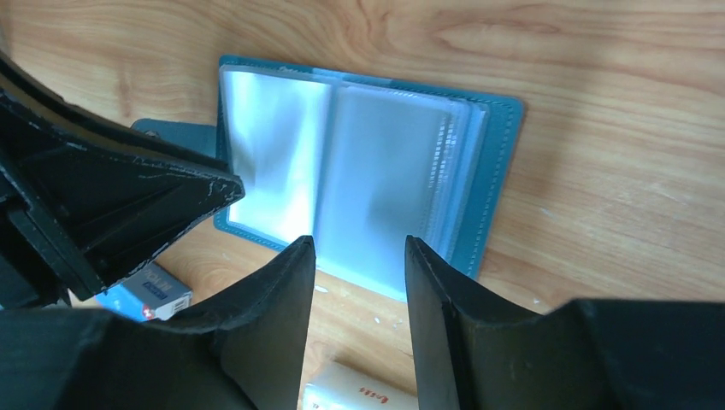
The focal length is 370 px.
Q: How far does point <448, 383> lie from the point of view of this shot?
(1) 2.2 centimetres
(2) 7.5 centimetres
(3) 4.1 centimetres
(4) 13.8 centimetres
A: 2
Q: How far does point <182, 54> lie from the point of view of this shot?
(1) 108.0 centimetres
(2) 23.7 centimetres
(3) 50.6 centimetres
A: 2
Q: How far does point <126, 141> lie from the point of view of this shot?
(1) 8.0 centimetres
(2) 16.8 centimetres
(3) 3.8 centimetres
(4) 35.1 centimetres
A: 2
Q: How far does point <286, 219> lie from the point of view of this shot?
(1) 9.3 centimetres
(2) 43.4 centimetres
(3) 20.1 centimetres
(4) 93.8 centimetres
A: 3
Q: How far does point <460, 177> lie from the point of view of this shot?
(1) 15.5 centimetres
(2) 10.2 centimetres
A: 1
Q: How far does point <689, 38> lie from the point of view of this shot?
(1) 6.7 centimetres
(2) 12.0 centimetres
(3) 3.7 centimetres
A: 2
